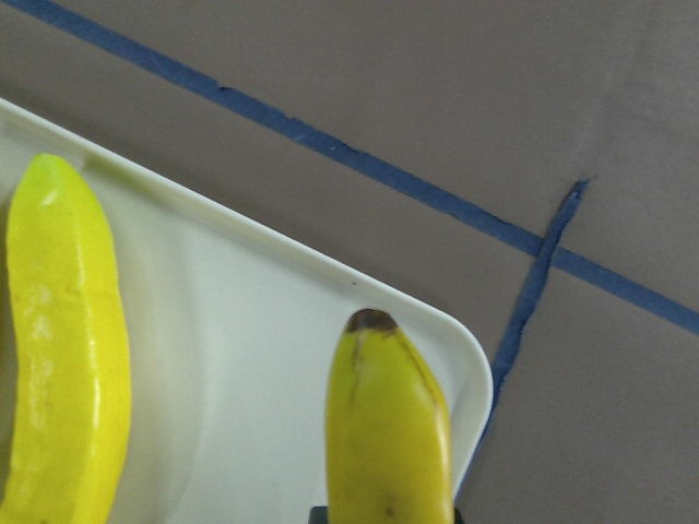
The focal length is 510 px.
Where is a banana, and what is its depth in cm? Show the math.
Location: (387, 414)
Endpoints: (326, 416), (448, 416)
Apparent size = 448 - 326 = 122 px
Real size ≈ 3.0 cm
Distance = focal length · real size / apparent size = 510 · 3.0 / 122 = 12.5 cm
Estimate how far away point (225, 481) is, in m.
0.214
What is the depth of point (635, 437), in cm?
23.3
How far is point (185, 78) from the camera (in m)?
0.227
